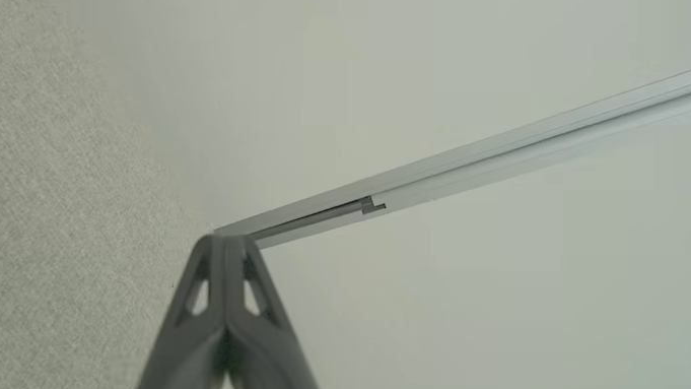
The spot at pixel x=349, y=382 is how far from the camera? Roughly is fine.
about 37 in
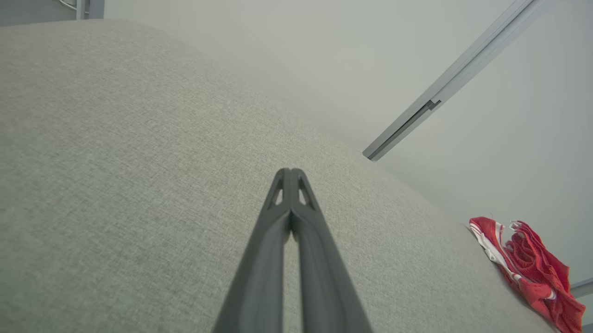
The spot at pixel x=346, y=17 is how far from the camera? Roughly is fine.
about 23 in
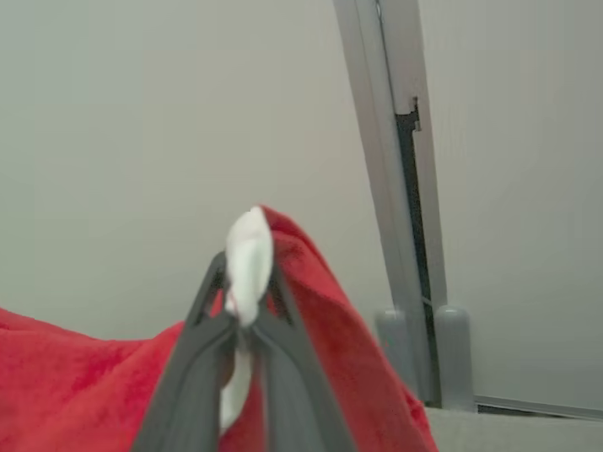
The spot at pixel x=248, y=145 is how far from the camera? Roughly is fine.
about 19 in
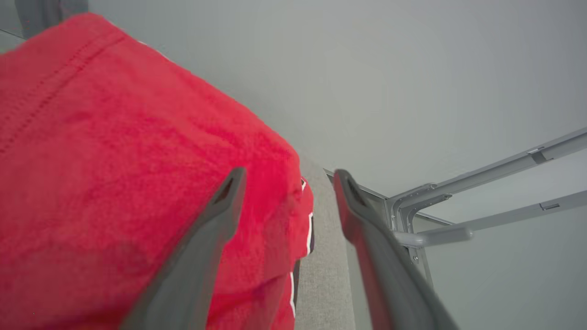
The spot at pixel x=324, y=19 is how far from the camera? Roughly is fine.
about 14 in
